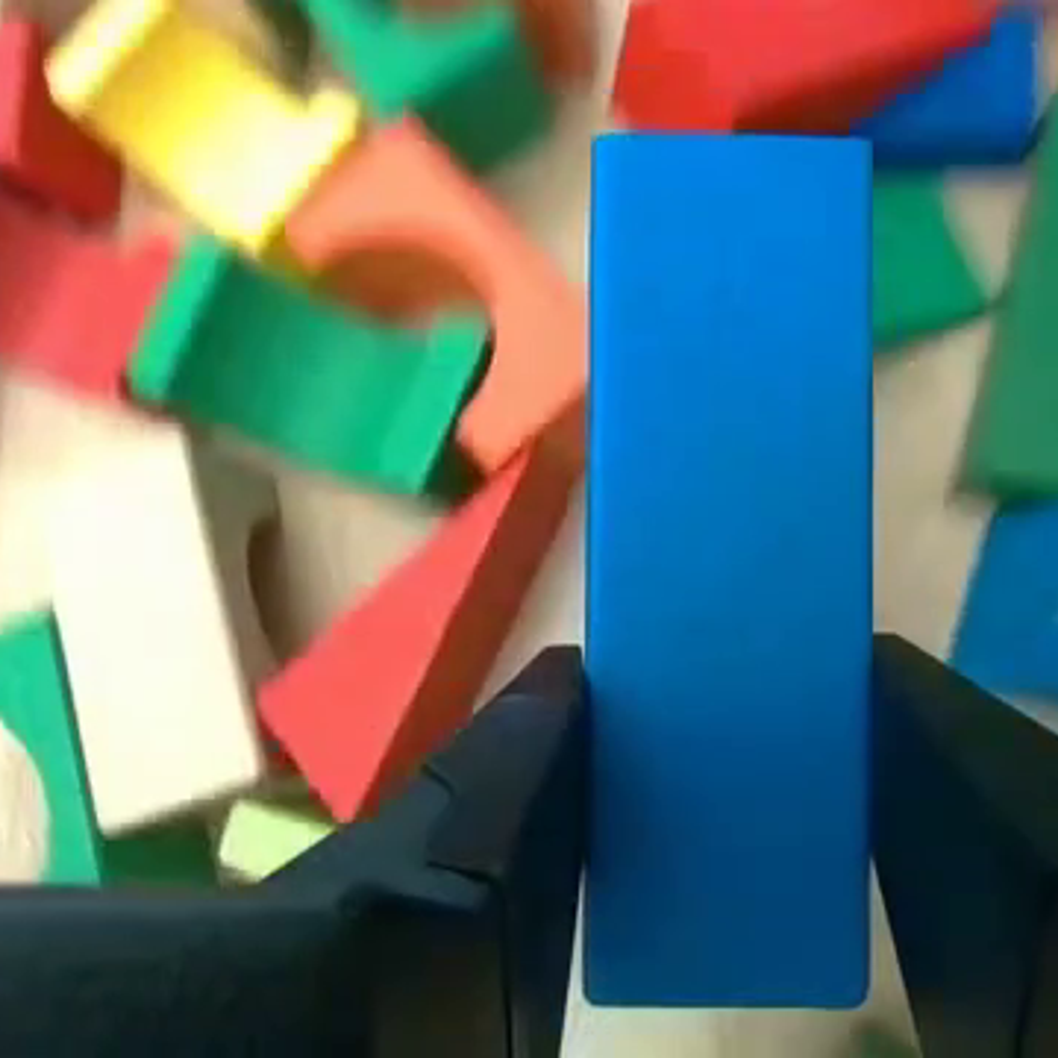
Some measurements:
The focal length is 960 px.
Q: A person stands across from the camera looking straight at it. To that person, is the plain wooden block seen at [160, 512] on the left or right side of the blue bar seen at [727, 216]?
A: Right
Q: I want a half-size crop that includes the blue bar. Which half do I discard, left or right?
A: Left
